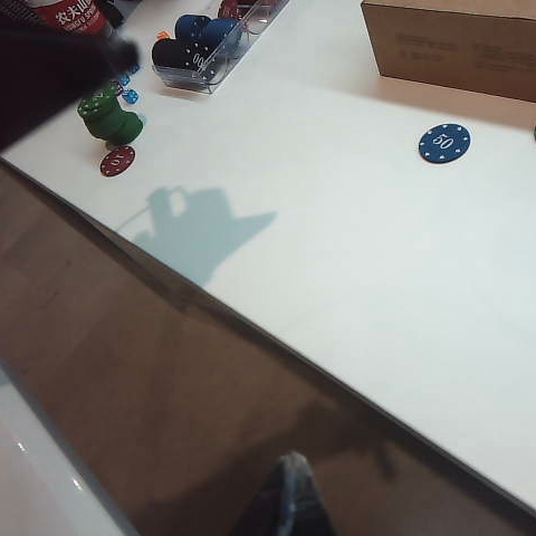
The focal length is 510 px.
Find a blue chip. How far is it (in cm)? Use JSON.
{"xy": [446, 142], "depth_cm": 38.4}
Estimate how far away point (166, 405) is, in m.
1.085
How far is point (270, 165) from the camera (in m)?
0.436
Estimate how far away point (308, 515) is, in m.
0.081
